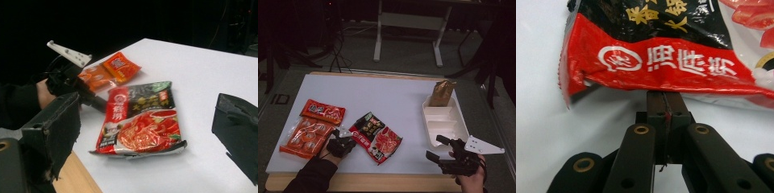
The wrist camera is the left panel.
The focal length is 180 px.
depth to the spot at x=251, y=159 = 72 mm
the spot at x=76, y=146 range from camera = 354 mm
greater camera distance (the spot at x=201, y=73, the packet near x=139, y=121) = the spot at x=201, y=73
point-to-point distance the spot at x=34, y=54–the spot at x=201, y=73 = 985 mm
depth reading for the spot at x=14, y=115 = 353 mm
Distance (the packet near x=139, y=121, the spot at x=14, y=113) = 243 mm
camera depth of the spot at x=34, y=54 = 1081 mm
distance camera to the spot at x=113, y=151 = 282 mm
